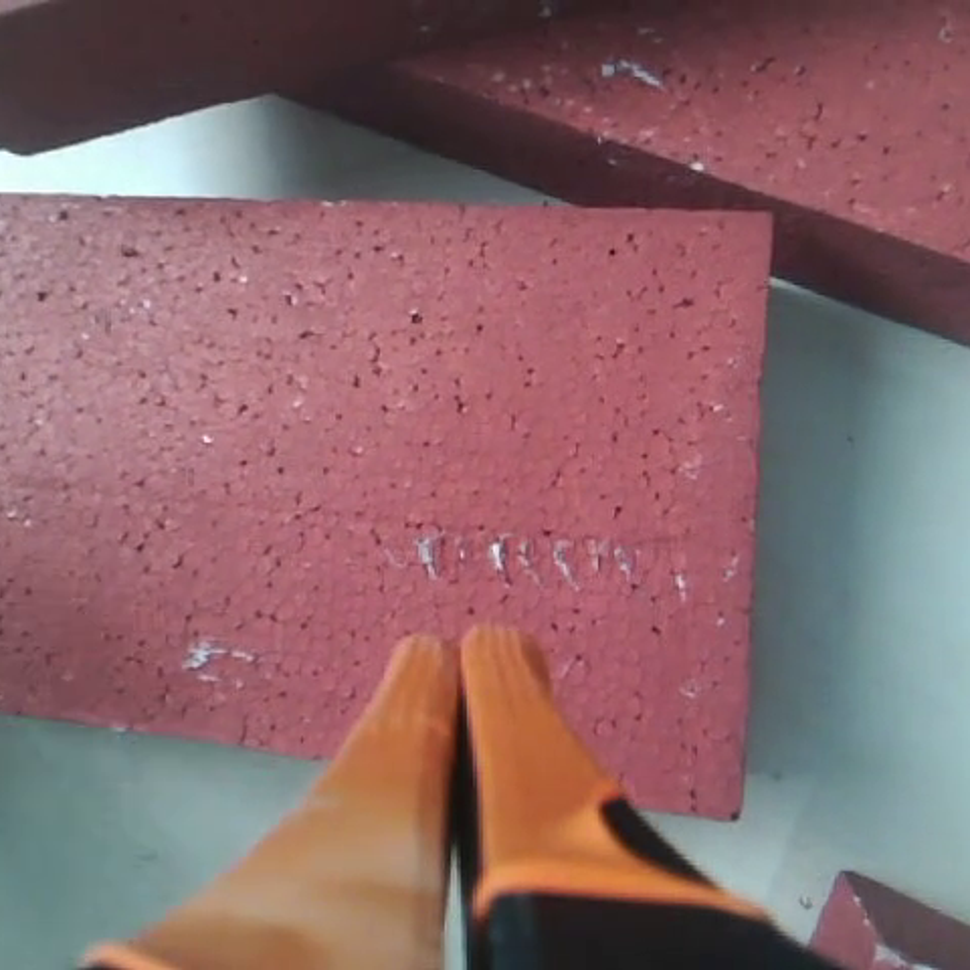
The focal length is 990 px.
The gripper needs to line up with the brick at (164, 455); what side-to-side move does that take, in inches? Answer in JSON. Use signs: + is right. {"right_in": -2.5}
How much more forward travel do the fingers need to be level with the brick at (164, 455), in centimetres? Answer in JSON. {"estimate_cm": 9.9}
